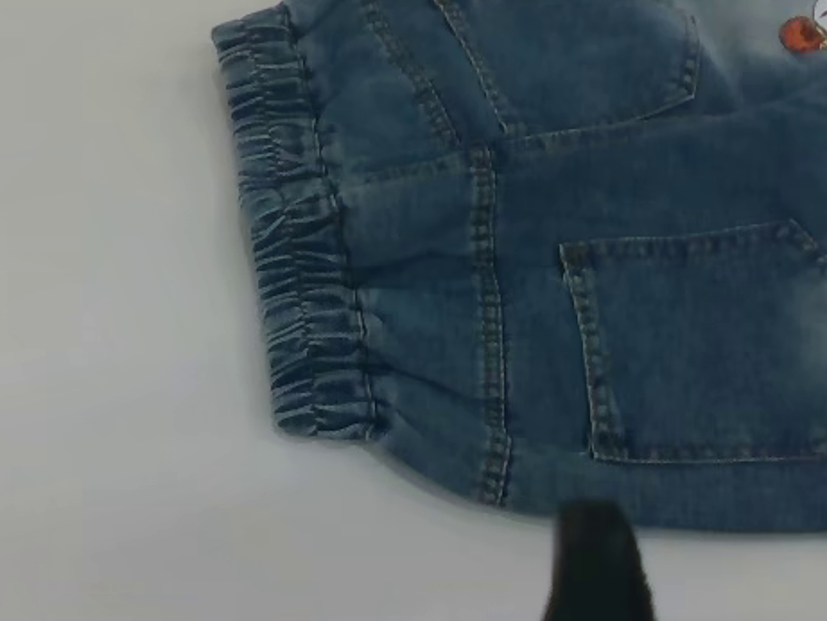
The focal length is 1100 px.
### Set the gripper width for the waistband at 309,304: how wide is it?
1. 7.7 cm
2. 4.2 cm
2

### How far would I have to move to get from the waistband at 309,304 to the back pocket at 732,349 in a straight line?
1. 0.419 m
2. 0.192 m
2

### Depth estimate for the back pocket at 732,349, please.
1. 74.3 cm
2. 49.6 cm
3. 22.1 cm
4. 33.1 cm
2

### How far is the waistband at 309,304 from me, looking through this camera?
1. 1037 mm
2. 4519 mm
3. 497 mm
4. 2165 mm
3

